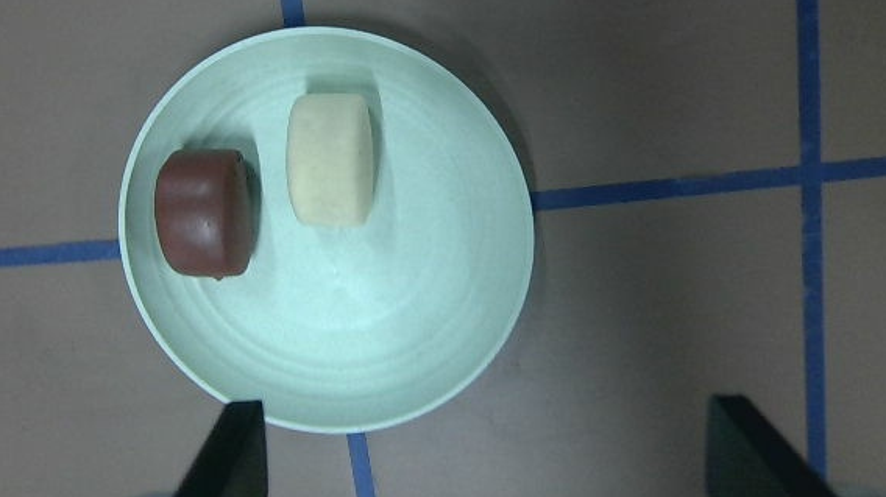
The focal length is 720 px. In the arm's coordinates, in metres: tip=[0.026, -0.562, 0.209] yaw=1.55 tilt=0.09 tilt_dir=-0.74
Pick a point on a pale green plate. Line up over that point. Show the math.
Pale green plate: at (356, 326)
Where the gripper would land: (475, 202)
Offset right in the image ≈ -0.062 m
Offset up in the image ≈ -0.068 m
Image right, in the arm's axes = (cos(yaw), sin(yaw)) = (cos(1.55), sin(1.55)) = (0.021, 1.000)
Image up, in the arm's axes = (-sin(yaw), cos(yaw)) = (-1.000, 0.021)
Move = offset right × image right + offset up × image up = -0.062 × (0.021, 1.000) + (-0.068) × (-1.000, 0.021) = (0.067, -0.063) m
Target = tip + move = (0.026, -0.562) + (0.067, -0.063) = (0.093, -0.625) m
Distance to move = √(0.067² + (-0.063)²) = 0.092 m
Already lined up (within 0.02 m)? 0.092 ≥ 0.02, so no
